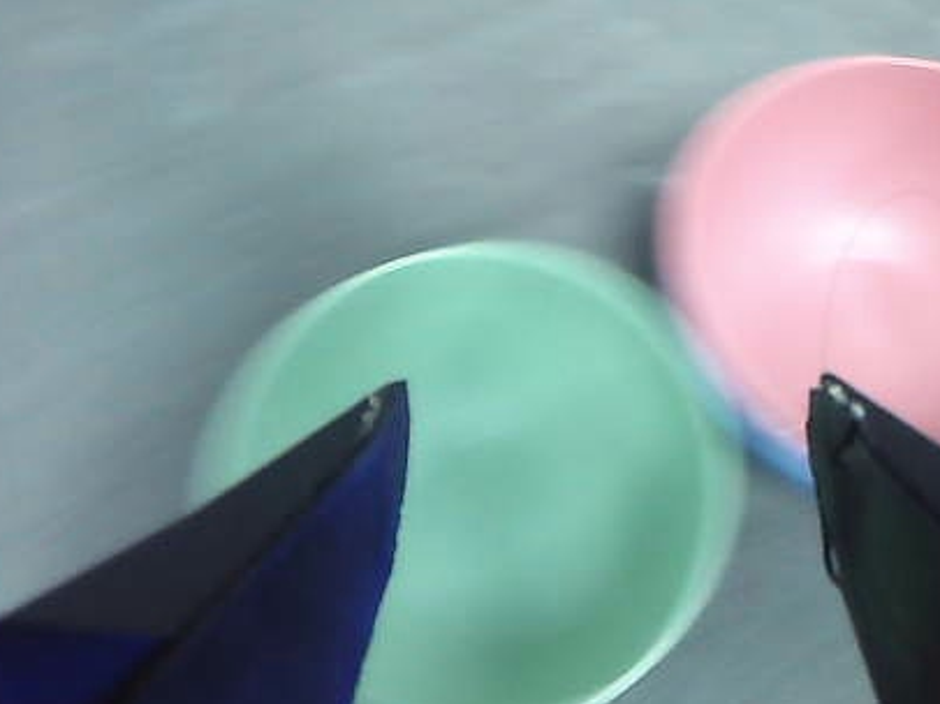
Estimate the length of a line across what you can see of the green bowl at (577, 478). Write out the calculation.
Real span ≈ 15.1 cm
Opposite edges: (346, 282), (622, 691)
Span in the image = √((622 − 346)² + (691 − 282)²) = 493 px
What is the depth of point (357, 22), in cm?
51.1
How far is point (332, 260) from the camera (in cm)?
43.6
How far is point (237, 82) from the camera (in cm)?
48.9
